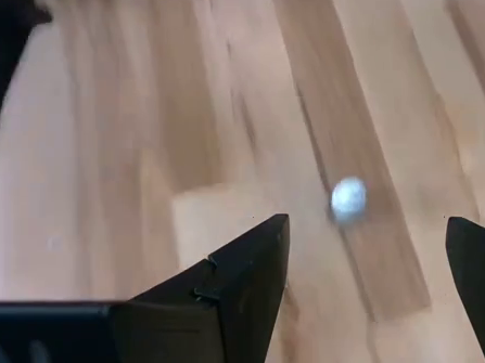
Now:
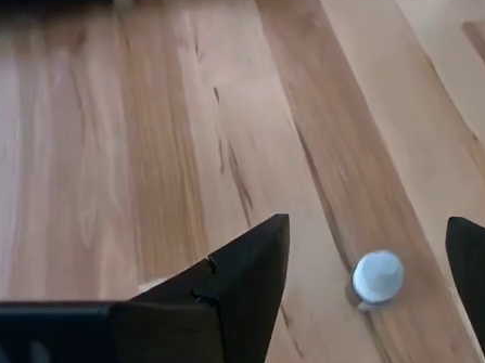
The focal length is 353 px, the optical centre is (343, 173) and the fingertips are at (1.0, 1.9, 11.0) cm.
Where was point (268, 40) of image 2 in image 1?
[274, 2]
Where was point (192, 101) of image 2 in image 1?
[208, 54]
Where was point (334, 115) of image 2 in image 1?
[327, 74]
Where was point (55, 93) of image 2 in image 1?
[92, 36]
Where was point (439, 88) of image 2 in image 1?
[417, 56]
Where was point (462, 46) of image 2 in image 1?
[442, 17]
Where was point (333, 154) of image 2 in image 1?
[324, 107]
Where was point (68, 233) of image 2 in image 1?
[114, 158]
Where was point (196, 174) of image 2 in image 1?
[213, 115]
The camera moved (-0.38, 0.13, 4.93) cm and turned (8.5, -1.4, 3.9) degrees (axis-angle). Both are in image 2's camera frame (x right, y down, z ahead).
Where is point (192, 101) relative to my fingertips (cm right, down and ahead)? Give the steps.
Match in image 1: (208, 54)
Lens distortion: small
Corrected for the turn = (208, 54) rotated by (-8.5, 1.4, -3.9) degrees = (217, 119)
Parallax in x = 217 - 192 = 25 px
Pixels from centre = 217 - 343 = -126 px
Depth = (focal length · move right - pixels from centre · move ahead) / parallax = (353 · (-0.38) - (-126) · 4.93) / 25 = (-134.14 - (-621.18)) / 25 = 487.04 / 25 = 19.5 cm
Right of the camera = (x - centre x) · depth / focal length = (192 - 343) · 19.5 / 353 = -8.3 cm
Down from the camera = (y - centre y) · depth / focal length = (101 - 173) · 19.5 / 353 = -4.0 cm
From the fingertips = (right, down, depth) - fingertips = (-8.3, -4.0, 19.5) - (1.0, 1.9, 11.0) = (-9.3, -5.9, 8.5) cm
If I closed now, would that point be between the fingertips? no
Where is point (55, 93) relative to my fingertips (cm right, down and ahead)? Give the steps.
Match in image 1: (92, 36)
Lens distortion: small
Corrected for the turn = (92, 36) rotated by (-8.5, 1.4, -3.9) degrees = (108, 111)
Parallax in x = 108 - 55 = 53 px
Pixels from centre = 108 - 343 = -235 px
Depth = (focal length · move right - pixels from centre · move ahead) / parallax = (353 · (-0.38) - (-235) · 4.93) / 53 = (-134.14 - (-1158.55)) / 53 = 1024.41 / 53 = 19.3 cm
Right of the camera ≈ -16.0 cm
Down from the camera ≈ -4.5 cm
From the fingertips = (right, down, depth) - fingertips = (-16.0, -4.5, 19.3) - (1.0, 1.9, 11.0) = (-17.0, -6.4, 8.3) cm
If I closed now, would that point be between the fingertips? no
